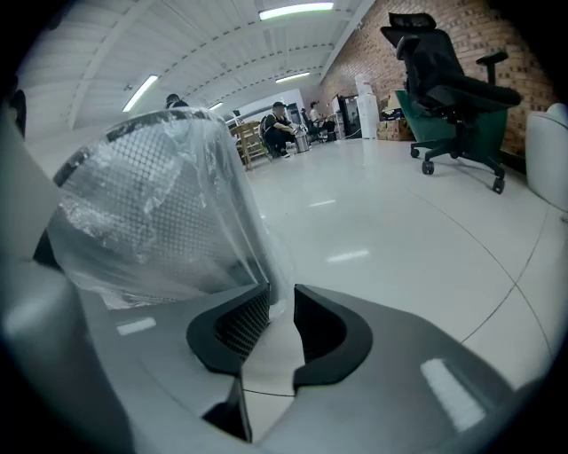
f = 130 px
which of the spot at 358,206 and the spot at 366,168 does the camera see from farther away spot at 366,168
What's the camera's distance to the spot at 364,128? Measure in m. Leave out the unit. 2.02
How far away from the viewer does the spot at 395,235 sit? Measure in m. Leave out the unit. 0.25
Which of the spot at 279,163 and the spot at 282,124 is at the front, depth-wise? spot at 279,163
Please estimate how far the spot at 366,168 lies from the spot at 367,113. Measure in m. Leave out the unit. 2.21
